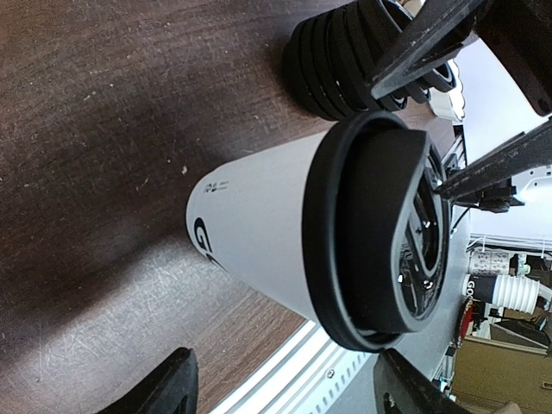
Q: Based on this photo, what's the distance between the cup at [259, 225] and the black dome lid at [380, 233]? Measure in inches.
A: 1.6 in
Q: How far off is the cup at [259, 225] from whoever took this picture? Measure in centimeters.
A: 9.6 cm
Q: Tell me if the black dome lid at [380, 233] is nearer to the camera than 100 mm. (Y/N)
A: Y
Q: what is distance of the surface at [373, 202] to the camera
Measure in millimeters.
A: 72 mm
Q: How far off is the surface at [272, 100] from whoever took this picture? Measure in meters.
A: 0.201 m
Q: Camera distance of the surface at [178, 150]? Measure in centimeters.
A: 15.6 cm
